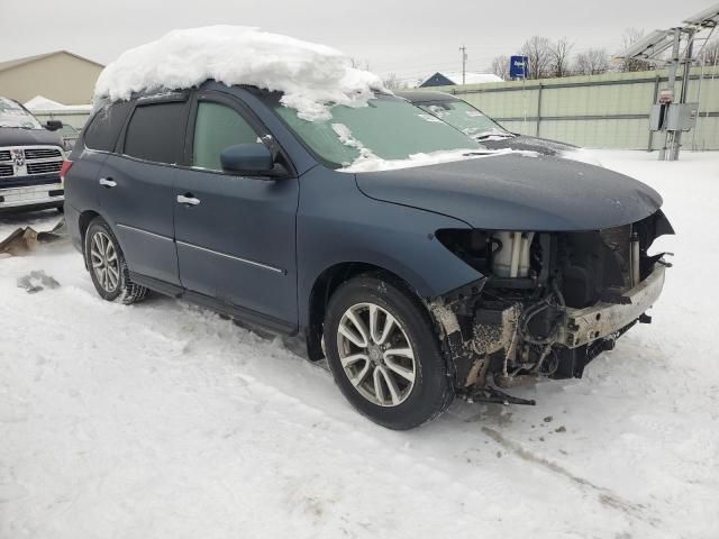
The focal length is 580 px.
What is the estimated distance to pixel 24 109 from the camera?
10156 millimetres

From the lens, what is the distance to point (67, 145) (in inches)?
436

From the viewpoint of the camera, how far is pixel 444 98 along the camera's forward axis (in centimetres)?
866

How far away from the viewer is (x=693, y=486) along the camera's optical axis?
2.52 meters

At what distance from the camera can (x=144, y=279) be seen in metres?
4.53

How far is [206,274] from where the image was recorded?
12.6ft

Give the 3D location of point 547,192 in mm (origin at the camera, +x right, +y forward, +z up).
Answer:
(888, 2721, 363)

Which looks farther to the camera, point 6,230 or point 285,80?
point 6,230

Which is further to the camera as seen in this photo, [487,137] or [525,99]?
[525,99]

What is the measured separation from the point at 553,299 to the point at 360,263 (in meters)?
0.97

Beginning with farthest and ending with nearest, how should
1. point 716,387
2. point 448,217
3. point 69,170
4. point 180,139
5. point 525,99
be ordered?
1. point 525,99
2. point 69,170
3. point 180,139
4. point 716,387
5. point 448,217

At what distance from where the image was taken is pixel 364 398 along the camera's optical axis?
3076 mm

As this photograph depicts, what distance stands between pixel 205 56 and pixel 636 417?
3444 millimetres

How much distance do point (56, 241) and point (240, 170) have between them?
519cm

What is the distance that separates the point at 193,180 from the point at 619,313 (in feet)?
8.80

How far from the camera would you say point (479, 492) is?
253 centimetres

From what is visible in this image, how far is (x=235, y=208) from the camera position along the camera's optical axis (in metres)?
3.47

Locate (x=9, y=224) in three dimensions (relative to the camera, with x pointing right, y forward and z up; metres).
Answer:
(-5.49, 9.05, 0.71)

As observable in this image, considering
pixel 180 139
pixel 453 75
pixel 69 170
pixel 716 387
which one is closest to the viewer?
pixel 716 387

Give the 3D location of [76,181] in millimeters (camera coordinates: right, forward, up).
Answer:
(-2479, 5059, 774)

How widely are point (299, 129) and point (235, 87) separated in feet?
1.98

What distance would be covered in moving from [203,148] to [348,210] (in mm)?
1405

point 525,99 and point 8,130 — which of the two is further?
point 525,99
